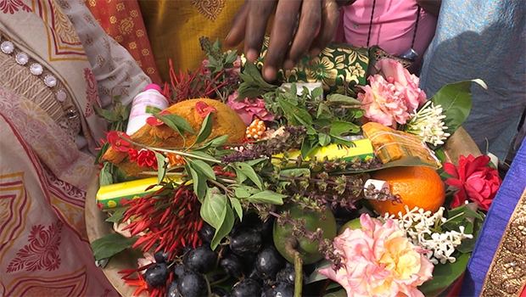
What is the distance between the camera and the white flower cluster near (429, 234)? Close to 417 millimeters.
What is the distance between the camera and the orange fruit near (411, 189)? Close to 419 millimeters.
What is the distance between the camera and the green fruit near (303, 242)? Close to 381 millimeters.
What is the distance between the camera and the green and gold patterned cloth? Close to 544 millimeters.
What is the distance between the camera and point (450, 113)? Close to 511 millimeters.
